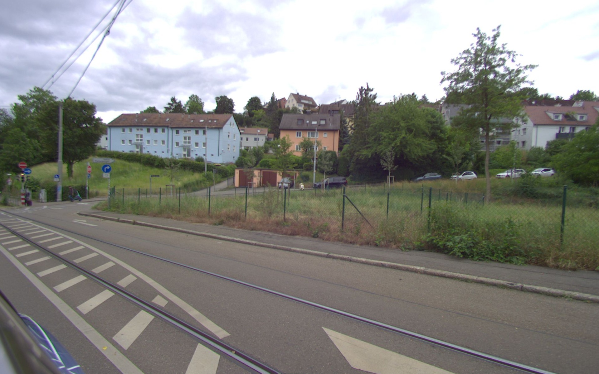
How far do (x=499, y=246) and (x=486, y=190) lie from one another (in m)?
32.4

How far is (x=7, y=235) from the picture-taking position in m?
10.7

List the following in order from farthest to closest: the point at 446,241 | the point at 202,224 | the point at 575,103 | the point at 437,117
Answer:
1. the point at 575,103
2. the point at 437,117
3. the point at 202,224
4. the point at 446,241

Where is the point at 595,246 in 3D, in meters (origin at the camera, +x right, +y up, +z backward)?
(5.70, -1.11, -5.90)

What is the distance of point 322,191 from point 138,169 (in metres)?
39.8

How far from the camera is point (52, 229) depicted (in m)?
12.4

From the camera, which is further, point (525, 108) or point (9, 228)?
point (525, 108)

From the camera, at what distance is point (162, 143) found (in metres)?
73.0

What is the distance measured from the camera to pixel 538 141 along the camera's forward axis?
66.0 meters

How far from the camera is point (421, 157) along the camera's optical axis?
44.9 meters

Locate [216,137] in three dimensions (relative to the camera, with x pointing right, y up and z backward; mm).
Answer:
(-17498, 10418, -69190)

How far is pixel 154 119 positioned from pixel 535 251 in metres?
81.6

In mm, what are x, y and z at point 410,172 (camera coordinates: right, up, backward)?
(17453, 1920, -46843)

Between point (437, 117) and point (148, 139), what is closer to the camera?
point (437, 117)

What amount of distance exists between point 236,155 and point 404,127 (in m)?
46.0

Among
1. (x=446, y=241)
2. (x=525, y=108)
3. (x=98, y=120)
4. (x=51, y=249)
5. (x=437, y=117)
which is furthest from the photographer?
(x=98, y=120)

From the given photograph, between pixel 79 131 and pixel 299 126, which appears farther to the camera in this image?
pixel 299 126

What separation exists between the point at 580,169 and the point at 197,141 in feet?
212

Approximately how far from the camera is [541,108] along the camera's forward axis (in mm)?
69889

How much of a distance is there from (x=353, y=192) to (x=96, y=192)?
3027 centimetres

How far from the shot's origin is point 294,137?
217ft

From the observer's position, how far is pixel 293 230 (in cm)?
1002

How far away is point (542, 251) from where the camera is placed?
6.24 m
